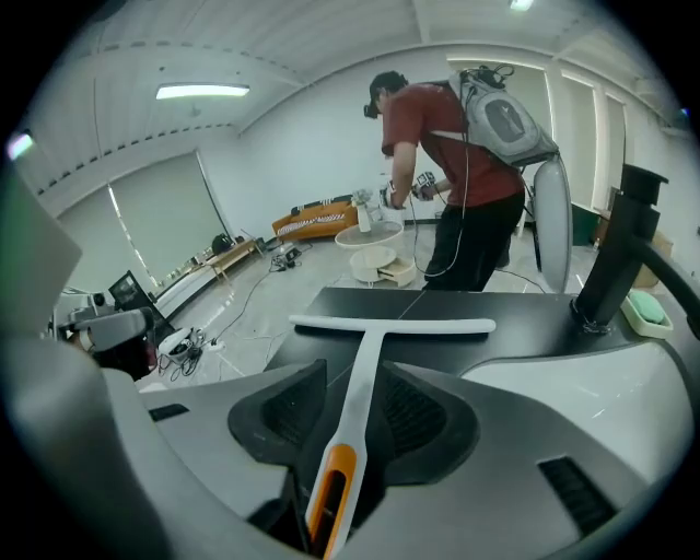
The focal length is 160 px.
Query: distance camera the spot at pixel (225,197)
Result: Approx. 278.6 cm.
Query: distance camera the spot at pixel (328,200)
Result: Approx. 295.0 cm.
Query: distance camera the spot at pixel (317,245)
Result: Approx. 292.3 cm.
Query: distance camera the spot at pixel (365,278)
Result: Approx. 151.8 cm.
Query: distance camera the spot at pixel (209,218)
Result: Approx. 270.4 cm.
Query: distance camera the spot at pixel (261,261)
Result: Approx. 291.6 cm.
